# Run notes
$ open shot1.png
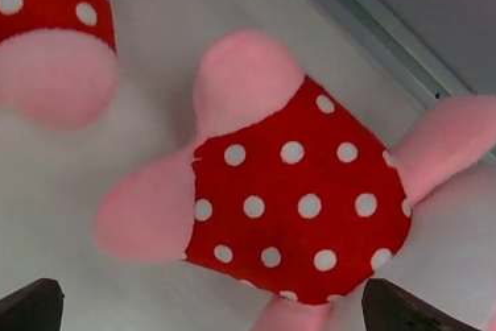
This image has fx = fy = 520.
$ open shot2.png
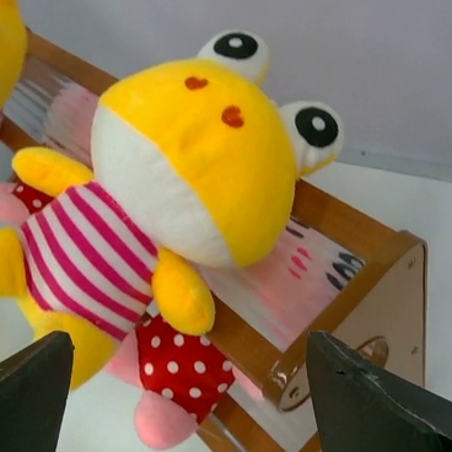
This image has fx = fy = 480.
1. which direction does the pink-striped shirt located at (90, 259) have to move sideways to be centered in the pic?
right
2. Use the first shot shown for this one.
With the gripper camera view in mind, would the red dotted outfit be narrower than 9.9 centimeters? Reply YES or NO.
YES
